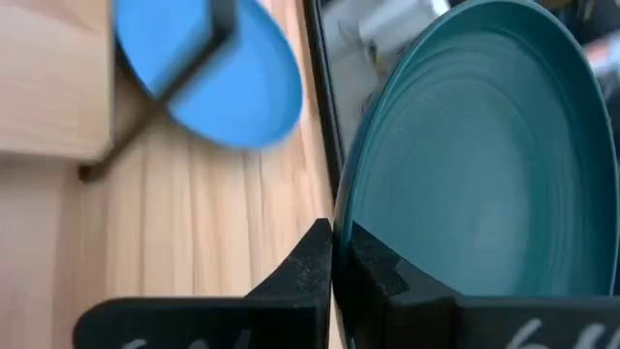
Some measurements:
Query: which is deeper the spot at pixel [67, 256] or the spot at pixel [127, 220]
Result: spot at pixel [127, 220]
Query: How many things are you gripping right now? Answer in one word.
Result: One
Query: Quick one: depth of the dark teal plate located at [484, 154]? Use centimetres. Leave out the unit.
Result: 15
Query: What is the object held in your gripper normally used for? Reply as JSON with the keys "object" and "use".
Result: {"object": "plate", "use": "serving or eating food"}
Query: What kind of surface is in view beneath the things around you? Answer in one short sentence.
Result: It is a light brown surface that looks like wood.
